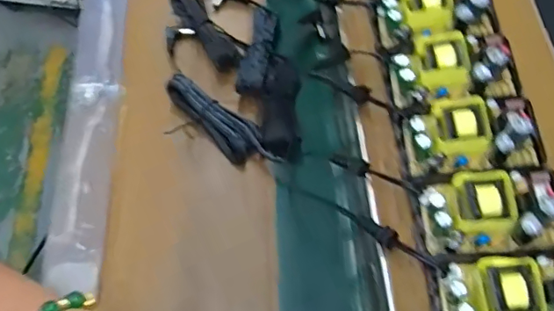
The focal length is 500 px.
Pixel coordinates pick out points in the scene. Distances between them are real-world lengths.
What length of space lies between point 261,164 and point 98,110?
11.8cm

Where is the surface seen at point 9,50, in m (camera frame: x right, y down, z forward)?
(-0.724, -0.283, 1.366)

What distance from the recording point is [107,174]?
0.320 metres

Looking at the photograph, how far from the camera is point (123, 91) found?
358 millimetres

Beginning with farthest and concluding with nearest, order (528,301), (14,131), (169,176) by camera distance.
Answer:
(14,131) > (169,176) > (528,301)

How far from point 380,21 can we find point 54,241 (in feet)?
0.785

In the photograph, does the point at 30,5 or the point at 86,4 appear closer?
the point at 86,4

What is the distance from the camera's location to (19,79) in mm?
1320

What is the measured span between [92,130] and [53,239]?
7.9 cm

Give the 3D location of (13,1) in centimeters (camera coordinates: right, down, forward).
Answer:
(-69.8, -40.8, 134.3)

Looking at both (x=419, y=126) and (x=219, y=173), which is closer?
(x=419, y=126)

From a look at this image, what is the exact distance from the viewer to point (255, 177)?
335 mm

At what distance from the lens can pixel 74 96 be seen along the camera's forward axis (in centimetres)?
35.0

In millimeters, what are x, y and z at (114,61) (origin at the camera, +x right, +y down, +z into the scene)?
(-119, -69, 370)

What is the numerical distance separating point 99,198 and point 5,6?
4.366 feet

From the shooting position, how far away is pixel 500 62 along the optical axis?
26.5cm

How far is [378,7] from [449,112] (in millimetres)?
96

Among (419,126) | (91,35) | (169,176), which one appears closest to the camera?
(419,126)

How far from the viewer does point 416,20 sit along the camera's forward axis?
0.290 metres

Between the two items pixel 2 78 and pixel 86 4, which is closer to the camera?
pixel 86 4

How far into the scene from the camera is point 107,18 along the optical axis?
391mm

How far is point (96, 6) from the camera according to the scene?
399 mm
